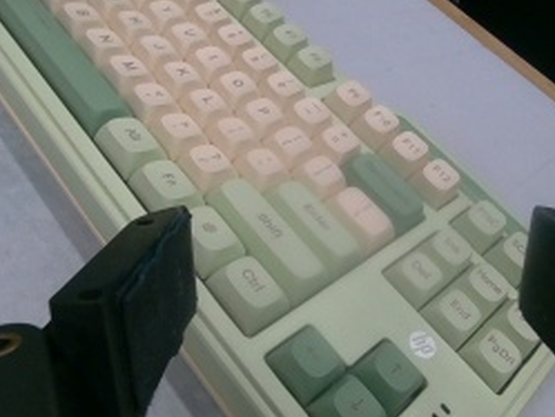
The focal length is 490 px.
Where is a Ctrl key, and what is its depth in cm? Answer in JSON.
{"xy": [244, 286], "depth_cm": 15.0}
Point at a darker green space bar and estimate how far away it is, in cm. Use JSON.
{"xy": [83, 88], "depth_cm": 18.0}
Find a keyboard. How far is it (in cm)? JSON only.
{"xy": [368, 357], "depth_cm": 15.3}
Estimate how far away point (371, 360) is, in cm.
15.1
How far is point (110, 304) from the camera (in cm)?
6.5
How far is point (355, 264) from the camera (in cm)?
17.5
